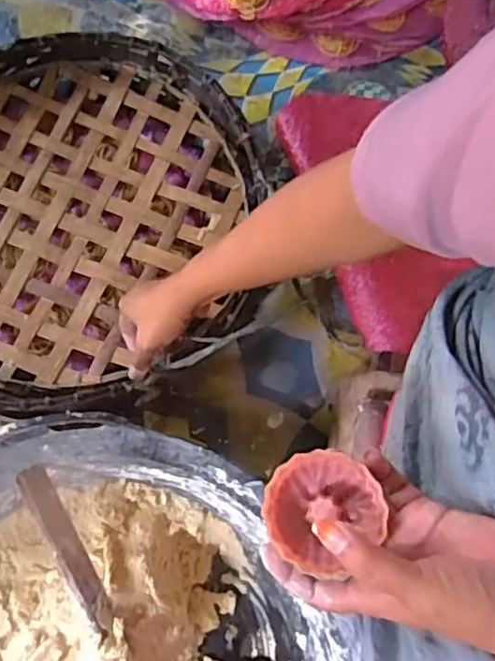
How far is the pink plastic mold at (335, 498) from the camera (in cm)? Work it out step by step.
Opposite edges: (326, 449), (326, 580)
Real size ≈ 7.0 cm
Size in pixels = 580 - 449 = 131 px
Focal length ≈ 640 px
Distance from the camera = focal length × real size / size in pixels = 640 × 7.0 / 131 = 34.2 cm
